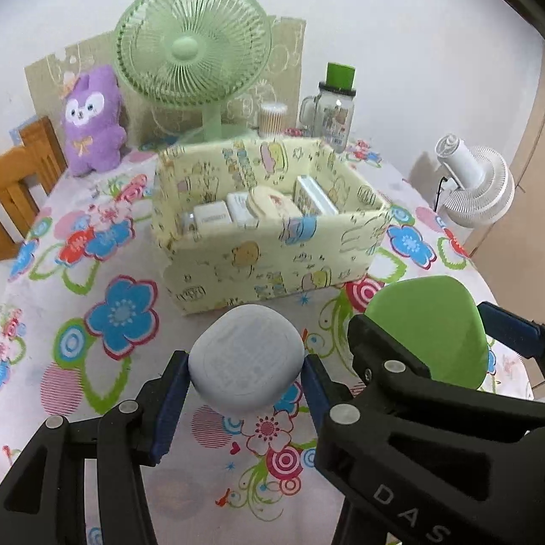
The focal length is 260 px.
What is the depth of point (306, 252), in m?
0.198
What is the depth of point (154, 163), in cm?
42.1
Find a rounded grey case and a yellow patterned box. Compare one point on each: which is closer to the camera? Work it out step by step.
Rounded grey case: pixel (246, 359), depth ≈ 10.4 cm
Yellow patterned box: pixel (271, 265), depth ≈ 19.9 cm
Compare the depths: 10.4 < 19.9
Closer: rounded grey case
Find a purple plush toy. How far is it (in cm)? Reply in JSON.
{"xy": [92, 120], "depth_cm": 33.9}
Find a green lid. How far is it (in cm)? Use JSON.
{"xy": [340, 76], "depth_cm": 32.1}
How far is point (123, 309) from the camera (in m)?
0.247
